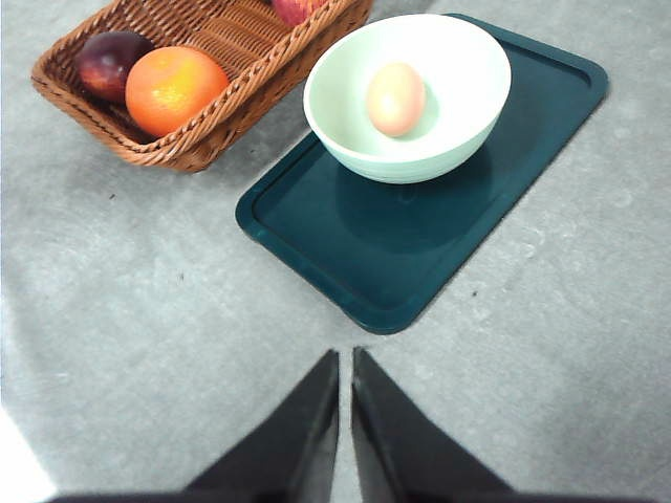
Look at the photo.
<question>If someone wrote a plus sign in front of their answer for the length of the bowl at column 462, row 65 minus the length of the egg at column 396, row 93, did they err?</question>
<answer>no</answer>
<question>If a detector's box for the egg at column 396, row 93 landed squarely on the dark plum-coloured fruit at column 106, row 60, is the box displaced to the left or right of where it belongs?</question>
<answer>left</answer>
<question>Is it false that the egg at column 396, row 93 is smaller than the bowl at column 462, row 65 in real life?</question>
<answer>no</answer>
